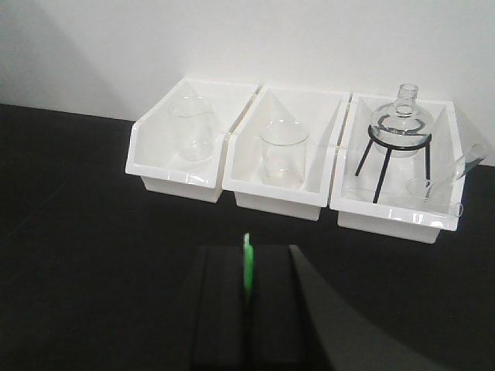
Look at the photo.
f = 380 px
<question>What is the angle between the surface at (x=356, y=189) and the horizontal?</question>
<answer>About 7°.</answer>
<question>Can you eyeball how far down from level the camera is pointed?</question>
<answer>About 40°.</answer>
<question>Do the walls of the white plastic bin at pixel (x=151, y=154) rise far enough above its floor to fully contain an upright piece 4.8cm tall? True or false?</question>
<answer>True.</answer>
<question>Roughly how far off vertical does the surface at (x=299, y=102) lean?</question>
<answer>About 13°.</answer>
